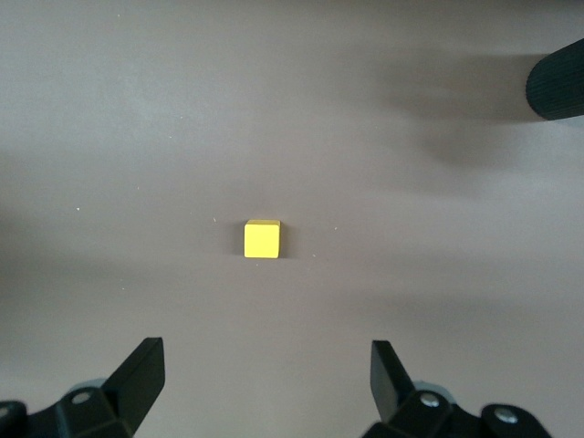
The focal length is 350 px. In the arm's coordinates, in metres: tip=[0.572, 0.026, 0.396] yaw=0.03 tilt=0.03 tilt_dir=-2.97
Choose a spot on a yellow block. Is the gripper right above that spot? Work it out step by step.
Yellow block: pixel (262, 233)
Going straight down, the gripper lands at: (293, 227)
Gap right in the image ≈ -0.044 m
Gap up in the image ≈ -0.002 m
Image right, in the arm's axes = (cos(yaw), sin(yaw)) = (cos(0.03), sin(0.03)) = (1.000, 0.030)
Image up, in the arm's axes = (-sin(yaw), cos(yaw)) = (-0.030, 1.000)
Move = gap right × image right + gap up × image up = -0.044 × (1.000, 0.030) + (-0.002) × (-0.030, 1.000) = (-0.044, -0.003) m
Goal = tip + move = (0.572, 0.026) + (-0.044, -0.003) = (0.528, 0.023) m
Distance to move = √((-0.044)² + (-0.003)²) = 0.044 m
Lined up (within 0.02 m)? 0.044 ≥ 0.02, so no
